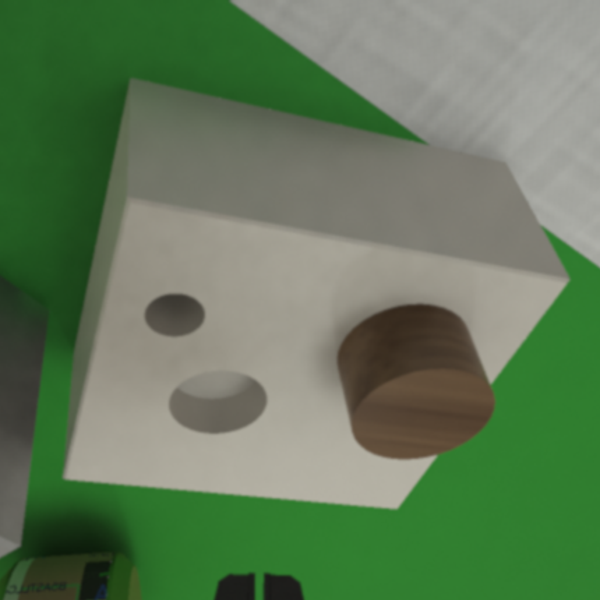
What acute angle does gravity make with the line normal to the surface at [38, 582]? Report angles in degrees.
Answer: 60
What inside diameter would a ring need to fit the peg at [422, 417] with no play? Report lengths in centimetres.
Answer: 2.3
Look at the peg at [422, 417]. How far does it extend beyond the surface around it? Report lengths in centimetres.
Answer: 1.4
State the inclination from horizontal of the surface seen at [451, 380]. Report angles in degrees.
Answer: 0
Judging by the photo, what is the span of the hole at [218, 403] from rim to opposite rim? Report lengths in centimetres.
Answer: 1.7
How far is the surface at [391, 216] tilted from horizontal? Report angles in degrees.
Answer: 90
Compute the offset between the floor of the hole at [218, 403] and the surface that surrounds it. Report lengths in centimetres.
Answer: 0.8
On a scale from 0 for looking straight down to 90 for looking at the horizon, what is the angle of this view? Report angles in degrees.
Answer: 44
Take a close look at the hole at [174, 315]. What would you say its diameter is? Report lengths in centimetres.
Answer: 0.9
